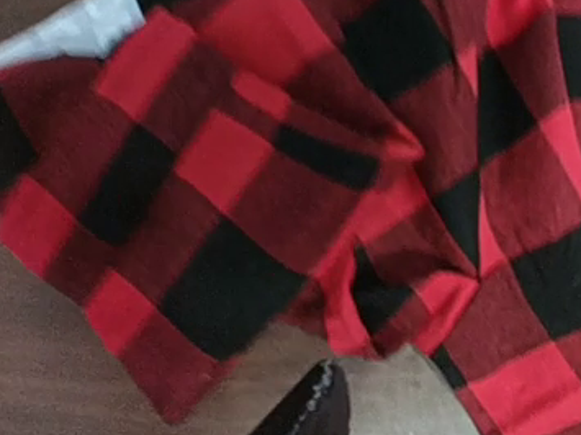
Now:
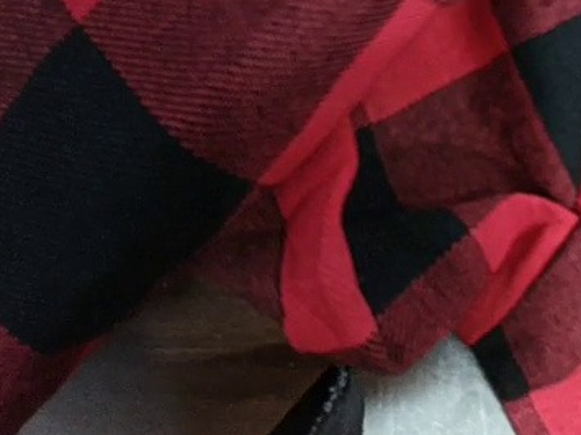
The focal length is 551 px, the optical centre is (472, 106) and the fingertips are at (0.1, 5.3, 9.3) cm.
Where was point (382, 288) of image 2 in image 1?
[373, 322]
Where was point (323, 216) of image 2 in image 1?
[341, 290]
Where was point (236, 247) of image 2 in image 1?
[303, 306]
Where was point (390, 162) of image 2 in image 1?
[374, 260]
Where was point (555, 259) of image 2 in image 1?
[469, 306]
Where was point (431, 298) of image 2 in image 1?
[400, 328]
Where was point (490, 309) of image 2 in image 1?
[434, 334]
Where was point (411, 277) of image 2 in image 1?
[388, 316]
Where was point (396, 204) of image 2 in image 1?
[378, 279]
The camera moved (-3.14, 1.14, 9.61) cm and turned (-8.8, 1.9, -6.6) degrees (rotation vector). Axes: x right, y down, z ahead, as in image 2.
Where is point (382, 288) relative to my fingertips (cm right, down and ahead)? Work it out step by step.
In image 1: (373, 322)
Lens distortion: too large to triangulate
Estimated depth: about 8.1 cm
Right of the camera = (x - centre x) * depth / focal length = (382 - 472) * 8.1 / 551 = -1.3 cm
Down from the camera = (y - centre y) * depth / focal length = (288 - 106) * 8.1 / 551 = 2.7 cm
Offset = (right, down, depth) - fingertips = (-1.3, 2.7, 8.1) - (0.1, 5.3, 9.3) = (-1.4, -2.6, -1.2) cm
Is that point where the fingertips would close? no
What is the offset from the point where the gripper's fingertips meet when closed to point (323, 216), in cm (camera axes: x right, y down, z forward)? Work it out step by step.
In image 1: (341, 290)
Lens distortion: too large to triangulate
Estimated depth: about 7.7 cm
Right of the camera = (x - centre x) * depth / focal length = (323 - 472) * 7.7 / 551 = -2.1 cm
Down from the camera = (y - centre y) * depth / focal length = (216 - 106) * 7.7 / 551 = 1.5 cm
Offset = (right, down, depth) - fingertips = (-2.1, 1.5, 7.7) - (0.1, 5.3, 9.3) = (-2.2, -3.8, -1.6) cm
Is that point where the fingertips would close? no
